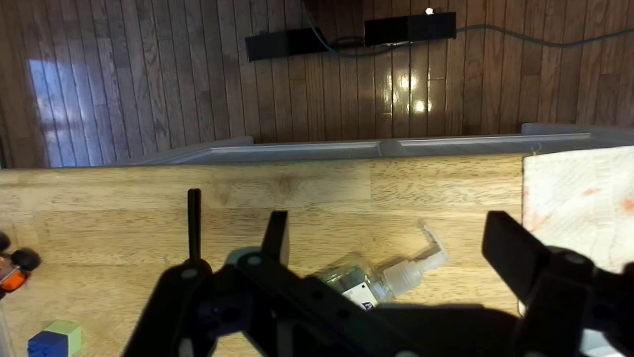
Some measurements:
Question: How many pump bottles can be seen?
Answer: There is one pump bottle.

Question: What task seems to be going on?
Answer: Possibly picking up a bottle

Question: What's the camera's distance to the paper towel located at column 574, row 198? Use centimetres.
Answer: 33.6

Question: Check the photo: how much farther is pixel column 106, row 331 than pixel column 320, row 338? Use centimetres.
Answer: 35.8

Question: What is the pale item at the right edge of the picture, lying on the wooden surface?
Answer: It is a white cloth or paper towel with faint reddish marks.

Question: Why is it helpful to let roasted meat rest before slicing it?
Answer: Resting helps the meat hold on to more of its juices when it is cut.

